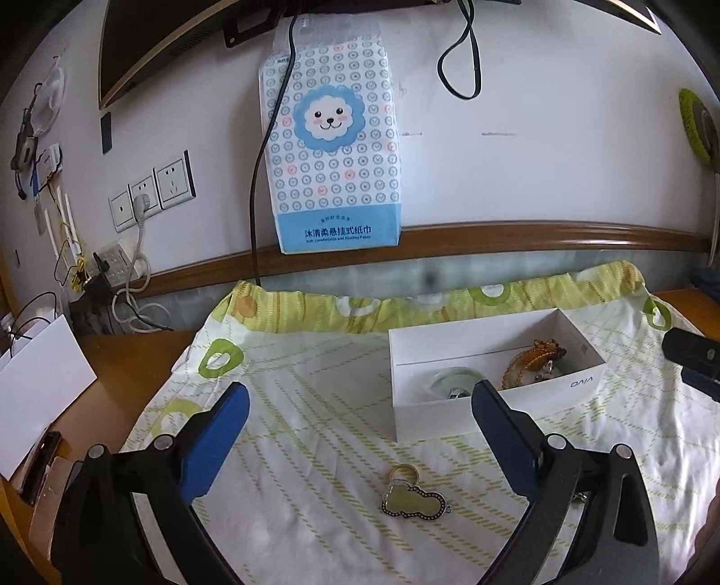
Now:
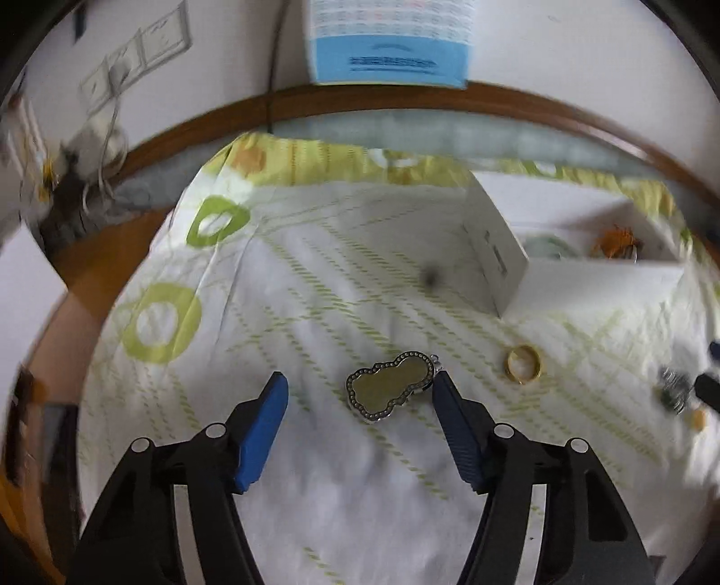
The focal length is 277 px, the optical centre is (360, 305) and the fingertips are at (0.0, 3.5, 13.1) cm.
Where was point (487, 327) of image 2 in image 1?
[384, 449]
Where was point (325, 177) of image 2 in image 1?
[300, 326]
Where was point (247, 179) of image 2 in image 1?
[243, 323]
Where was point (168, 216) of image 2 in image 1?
[186, 350]
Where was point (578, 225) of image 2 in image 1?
[500, 348]
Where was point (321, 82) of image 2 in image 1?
[286, 252]
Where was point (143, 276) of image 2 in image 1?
[166, 391]
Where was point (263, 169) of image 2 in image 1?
[255, 315]
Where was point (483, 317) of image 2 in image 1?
[382, 442]
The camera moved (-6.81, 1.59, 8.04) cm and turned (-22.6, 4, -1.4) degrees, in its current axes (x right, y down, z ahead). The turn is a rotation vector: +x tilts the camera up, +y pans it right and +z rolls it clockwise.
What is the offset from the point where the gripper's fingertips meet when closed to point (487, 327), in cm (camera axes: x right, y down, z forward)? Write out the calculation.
In image 1: (384, 449)
Lens distortion: noticeable, but triangulation still works here
With the camera's turn undone = (384, 449) rotated by (22.6, -4, 1.4) degrees = (361, 329)
Disparity in x = 361 - 487 = -126 px
Pixels from centre = 361 - 360 = 1 px
Depth = (focal length * move right - pixels from centre * move ahead) / disparity = (277 * (-6.81) - 1 * 8.04) / (-126) = (-1886.37 - 8.04) / (-126) = -1894.41 / (-126) = 15.0 cm
Right of the camera ~ 7.5 cm
Down from the camera ~ 1.3 cm
From the fingertips = (right, down, depth) - fingertips = (7.5, 1.3, 15.0) - (0.0, 3.5, 13.1) = (7.5, -2.2, 1.9) cm
Between the fingers? no
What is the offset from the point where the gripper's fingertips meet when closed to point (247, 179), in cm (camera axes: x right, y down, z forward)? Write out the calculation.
In image 1: (243, 323)
Lens distortion: too large to triangulate
Depth ~ 24.8 cm
Right of the camera ~ -11.7 cm
Down from the camera ~ -13.0 cm
From the fingertips = (right, down, depth) - fingertips = (-11.7, -13.0, 24.8) - (0.0, 3.5, 13.1) = (-11.7, -16.5, 11.7) cm
Between the fingers? no
